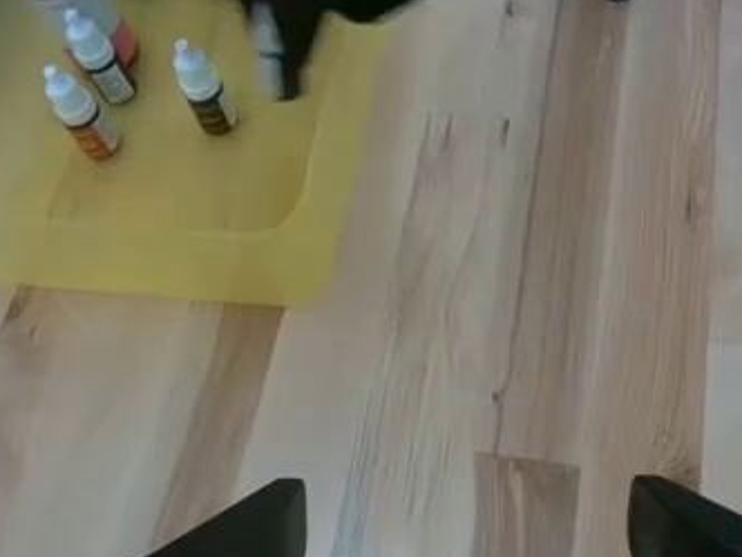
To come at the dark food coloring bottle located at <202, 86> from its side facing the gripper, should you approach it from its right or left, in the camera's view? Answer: right
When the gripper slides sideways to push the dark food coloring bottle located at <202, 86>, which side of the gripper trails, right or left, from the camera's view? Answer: right
